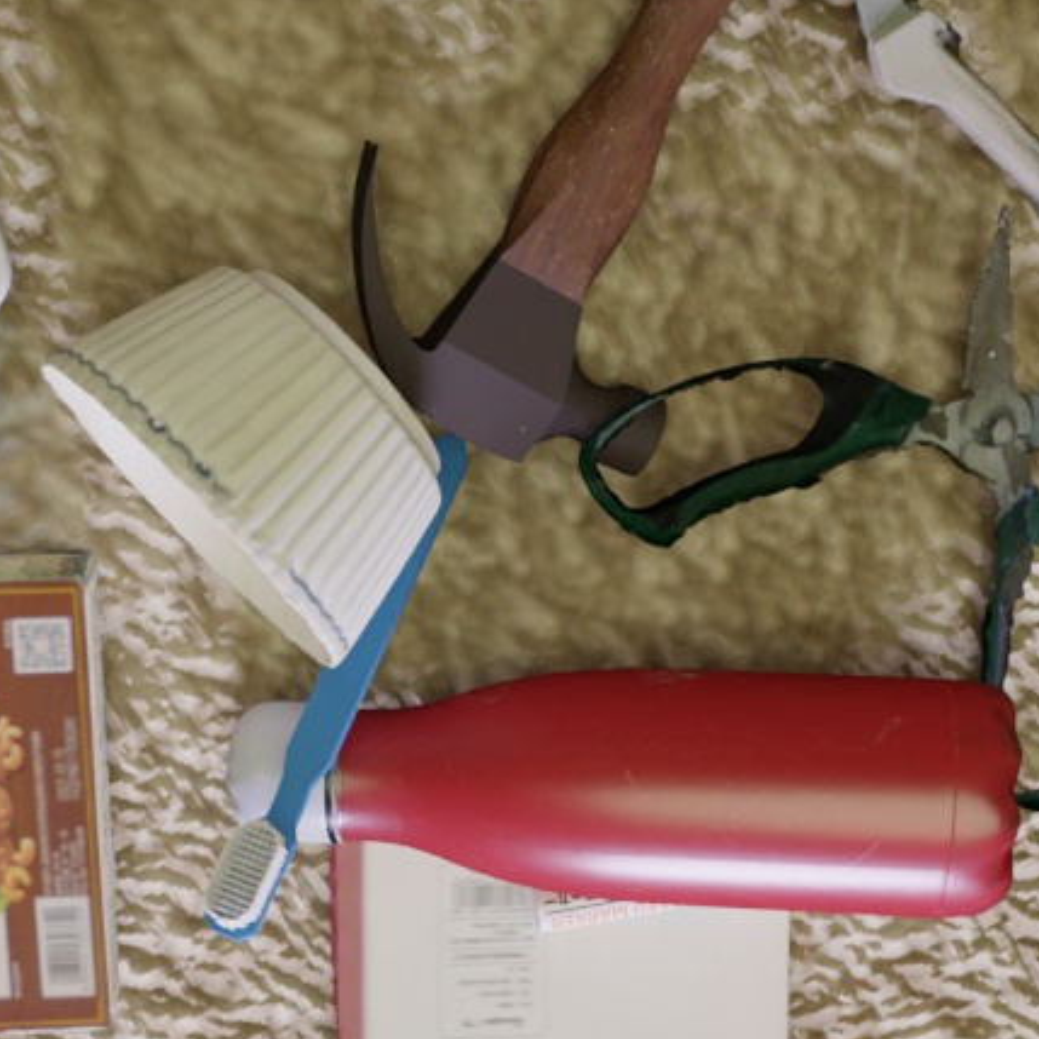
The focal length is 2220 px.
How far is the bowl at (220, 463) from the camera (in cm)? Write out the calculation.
Endpoints: (76, 336), (361, 635)
Actual size ≈ 11.6 cm
Apparent size = √((361 - 76)² + (635 - 336)²) = 413 px
Distance from the camera = focal length × actual size / apparent size = 2220 × 11.6 / 413 = 62.4 cm
